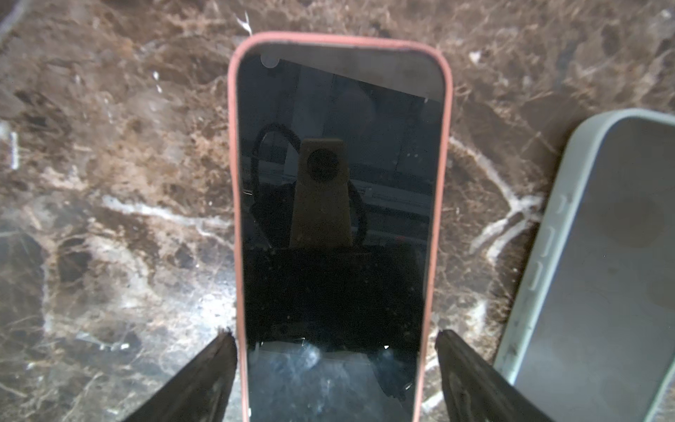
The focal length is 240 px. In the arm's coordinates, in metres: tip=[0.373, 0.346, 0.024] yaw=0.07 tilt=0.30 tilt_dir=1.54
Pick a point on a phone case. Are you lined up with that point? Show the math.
Phone case: at (265, 37)
Going straight down, the gripper lands at: (337, 342)
Offset right in the picture ≈ -0.027 m
Offset up in the picture ≈ 0.107 m
Picture right, in the arm's axes = (cos(yaw), sin(yaw)) = (cos(0.07), sin(0.07)) = (0.998, 0.070)
Picture up, in the arm's axes = (-sin(yaw), cos(yaw)) = (-0.070, 0.998)
Move = offset right × picture right + offset up × picture up = -0.027 × (0.998, 0.070) + 0.107 × (-0.070, 0.998) = (-0.034, 0.105) m
Goal = tip + move = (0.373, 0.346) + (-0.034, 0.105) = (0.339, 0.451) m
Distance to move = √((-0.034)² + 0.105²) = 0.110 m
Lined up (within 0.02 m)? 0.110 ≥ 0.02, so no
